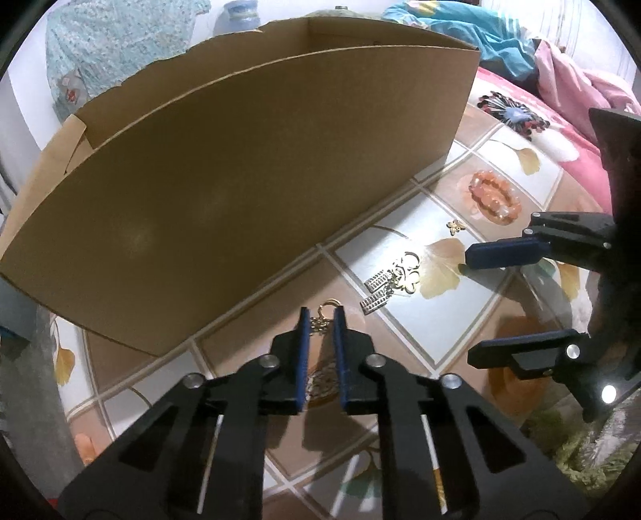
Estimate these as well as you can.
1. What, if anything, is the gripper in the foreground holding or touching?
Apparently a metal chain or keyring
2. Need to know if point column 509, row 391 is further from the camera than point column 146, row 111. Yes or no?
No.
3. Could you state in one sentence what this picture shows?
The picture shows a robotic-style gripper among small trinkets on a tile-patterned surface beside a brown cardboard box.
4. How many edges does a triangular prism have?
Nine
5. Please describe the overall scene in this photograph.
A dark gripper with blue-edged fingers reaches over a surface patterned with tiles and leaves, where small pieces of jewellery and metal trinkets are scattered. A large open cardboard box occupies the upper left. Crumpled fabrics in blue and pink lie in the background.
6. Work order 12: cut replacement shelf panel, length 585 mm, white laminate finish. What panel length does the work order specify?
585 mm
